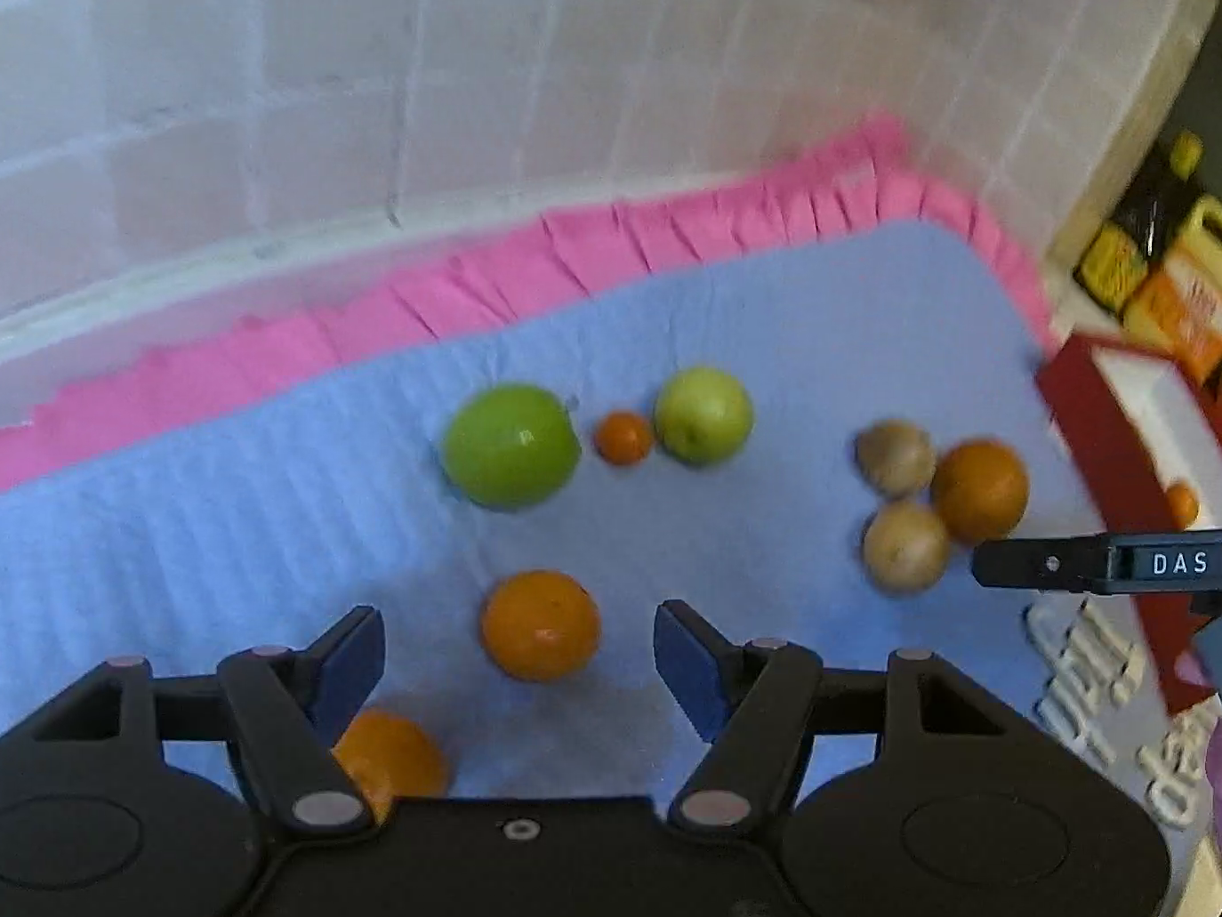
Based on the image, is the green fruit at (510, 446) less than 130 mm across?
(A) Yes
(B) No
(A)
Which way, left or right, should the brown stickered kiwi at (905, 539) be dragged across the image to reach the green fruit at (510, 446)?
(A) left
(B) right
(A)
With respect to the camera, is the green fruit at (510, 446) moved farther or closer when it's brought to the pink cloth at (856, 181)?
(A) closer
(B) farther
(B)
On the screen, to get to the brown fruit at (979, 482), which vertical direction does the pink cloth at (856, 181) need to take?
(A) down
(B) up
(A)
